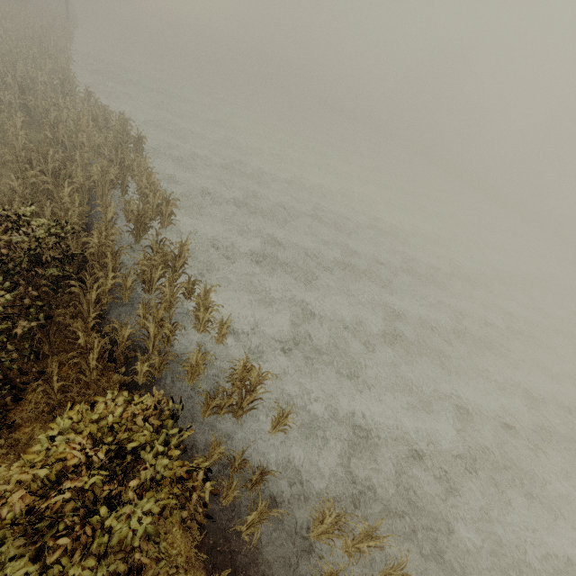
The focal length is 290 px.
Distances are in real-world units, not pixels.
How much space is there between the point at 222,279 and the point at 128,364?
5034 mm

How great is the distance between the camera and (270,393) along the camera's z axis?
29.6 ft

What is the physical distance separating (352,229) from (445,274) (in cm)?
731

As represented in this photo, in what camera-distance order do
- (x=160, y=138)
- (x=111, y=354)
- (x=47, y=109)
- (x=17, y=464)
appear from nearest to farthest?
1. (x=17, y=464)
2. (x=111, y=354)
3. (x=47, y=109)
4. (x=160, y=138)

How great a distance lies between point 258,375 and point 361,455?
3.95 m

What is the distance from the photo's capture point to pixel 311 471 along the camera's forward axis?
7785 millimetres

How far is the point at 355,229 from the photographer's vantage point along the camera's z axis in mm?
20406

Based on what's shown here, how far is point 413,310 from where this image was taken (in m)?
15.3

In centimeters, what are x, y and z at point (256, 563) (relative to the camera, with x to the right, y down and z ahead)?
(-65, 575, 600)

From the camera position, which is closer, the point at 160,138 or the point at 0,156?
the point at 0,156

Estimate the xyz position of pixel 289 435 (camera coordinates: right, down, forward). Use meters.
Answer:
(0.04, 4.23, 8.28)

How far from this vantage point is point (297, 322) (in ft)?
38.4

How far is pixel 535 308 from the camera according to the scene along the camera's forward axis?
21.5 meters

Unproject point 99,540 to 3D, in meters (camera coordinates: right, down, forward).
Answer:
(-2.25, 3.02, 3.44)

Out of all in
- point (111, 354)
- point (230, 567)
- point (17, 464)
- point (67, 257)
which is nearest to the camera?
point (17, 464)

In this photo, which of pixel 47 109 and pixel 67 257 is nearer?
pixel 67 257

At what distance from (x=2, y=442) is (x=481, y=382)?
53.1ft

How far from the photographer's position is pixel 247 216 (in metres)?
16.5

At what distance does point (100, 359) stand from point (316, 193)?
765 inches

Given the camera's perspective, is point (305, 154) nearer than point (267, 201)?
No
